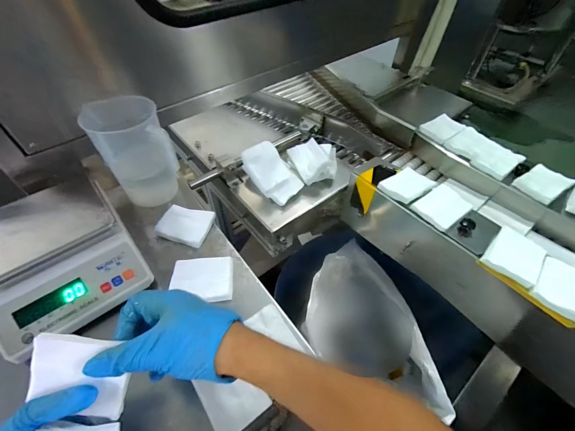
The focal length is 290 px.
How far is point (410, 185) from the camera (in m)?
0.548
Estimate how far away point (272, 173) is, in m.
0.577
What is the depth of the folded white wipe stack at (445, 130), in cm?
69.3
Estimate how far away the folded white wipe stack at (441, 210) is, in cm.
52.3
